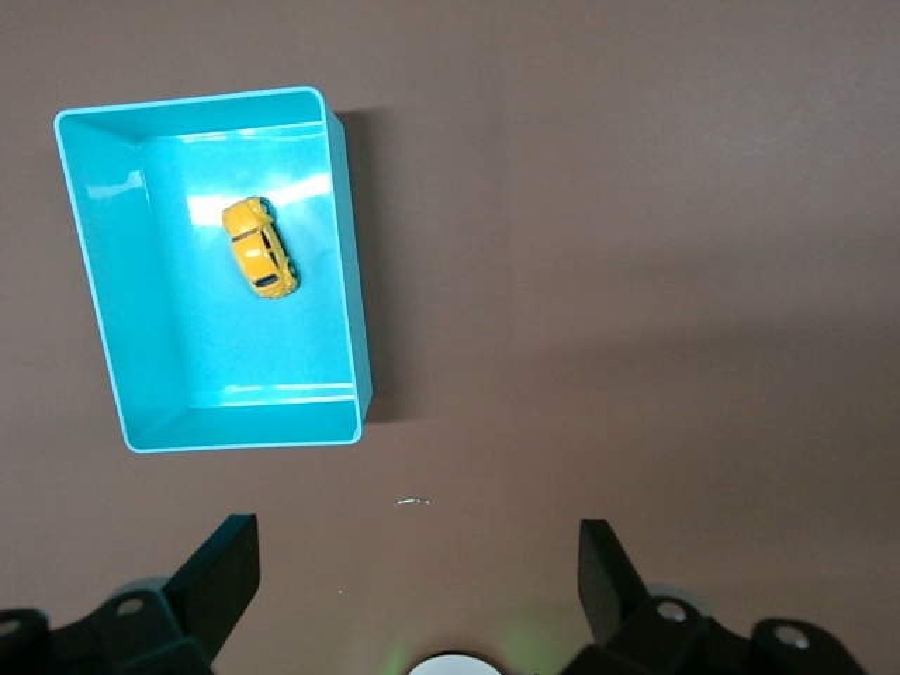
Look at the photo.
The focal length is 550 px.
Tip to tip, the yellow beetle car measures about 0.102 m.
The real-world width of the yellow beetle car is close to 0.046 m.
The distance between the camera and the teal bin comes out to 0.621 m.
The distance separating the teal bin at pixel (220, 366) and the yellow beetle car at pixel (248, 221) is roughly 0.176 m.
